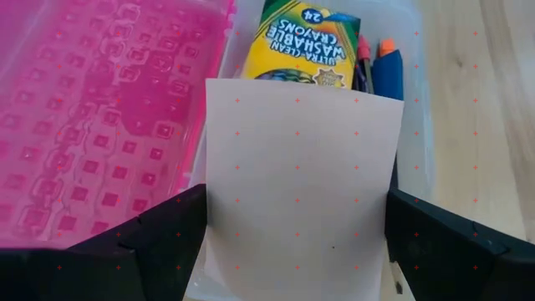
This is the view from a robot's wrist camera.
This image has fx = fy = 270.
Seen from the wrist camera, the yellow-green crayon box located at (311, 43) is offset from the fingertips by 1.7 cm right.
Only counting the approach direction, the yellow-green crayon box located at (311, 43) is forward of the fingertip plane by 9.9 cm.
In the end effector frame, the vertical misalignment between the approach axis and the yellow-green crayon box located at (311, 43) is 6.2 cm up.
